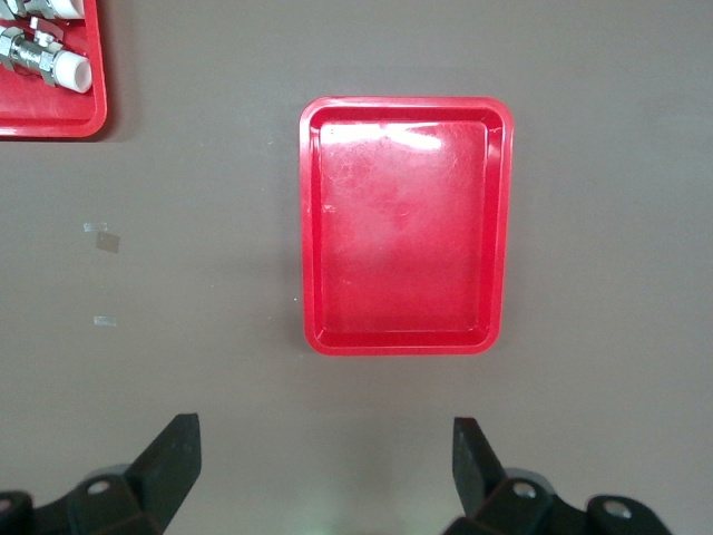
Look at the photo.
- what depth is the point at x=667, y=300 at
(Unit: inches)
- About 24.0 inches from the camera.
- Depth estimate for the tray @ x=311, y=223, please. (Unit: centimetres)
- Estimated at 55.0 centimetres.
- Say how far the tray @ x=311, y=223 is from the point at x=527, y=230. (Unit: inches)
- Looks like 11.5 inches.
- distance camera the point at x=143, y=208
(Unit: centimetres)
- Maybe 56.6 centimetres.
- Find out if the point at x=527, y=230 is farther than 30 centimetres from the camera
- yes
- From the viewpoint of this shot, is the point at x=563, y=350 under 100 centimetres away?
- yes
